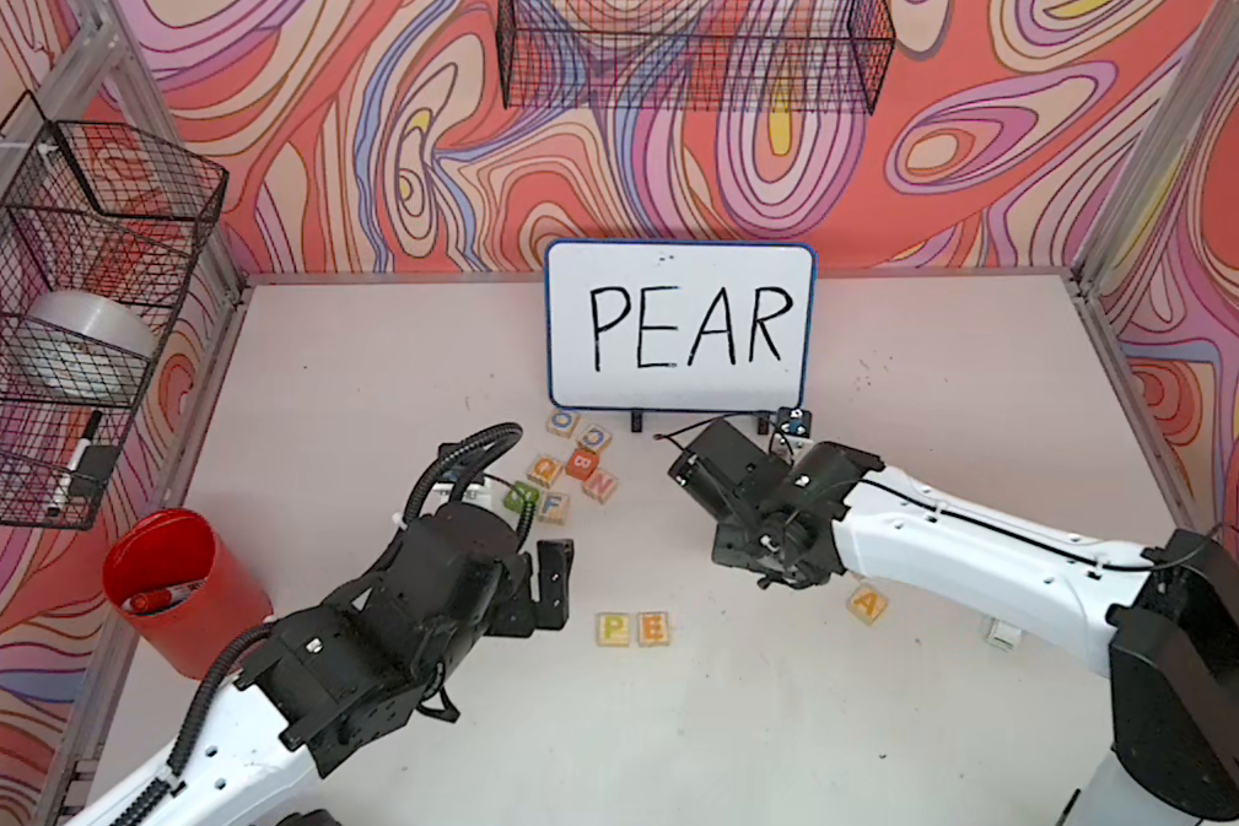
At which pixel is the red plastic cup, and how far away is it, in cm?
(161, 565), 81.8 cm
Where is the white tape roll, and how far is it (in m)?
(75, 343), 0.707 m
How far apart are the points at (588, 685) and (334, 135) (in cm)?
70.3
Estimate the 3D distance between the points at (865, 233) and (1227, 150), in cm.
41.3
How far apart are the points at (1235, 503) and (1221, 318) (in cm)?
20.4
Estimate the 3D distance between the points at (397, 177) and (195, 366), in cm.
36.7
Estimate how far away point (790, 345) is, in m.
1.023
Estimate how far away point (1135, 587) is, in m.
0.477
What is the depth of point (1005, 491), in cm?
102.4
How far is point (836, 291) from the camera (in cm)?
120.4
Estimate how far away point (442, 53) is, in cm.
101.2
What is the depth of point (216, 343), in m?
1.212
